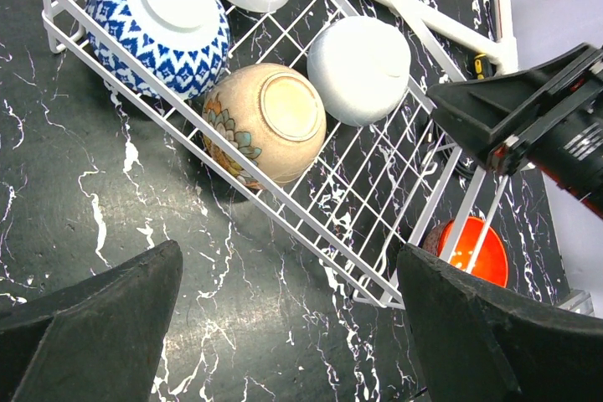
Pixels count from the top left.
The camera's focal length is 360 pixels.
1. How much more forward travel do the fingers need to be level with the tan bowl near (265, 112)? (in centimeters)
15.3 centimeters.
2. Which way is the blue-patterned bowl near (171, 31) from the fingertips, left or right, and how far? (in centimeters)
Left 8.8 centimeters.
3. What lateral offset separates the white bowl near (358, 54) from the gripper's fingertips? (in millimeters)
Right 65 millimeters.
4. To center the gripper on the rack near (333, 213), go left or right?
Right.
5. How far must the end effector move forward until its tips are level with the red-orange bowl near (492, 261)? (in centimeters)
16.5 centimeters.
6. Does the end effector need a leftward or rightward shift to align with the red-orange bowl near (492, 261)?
Right.
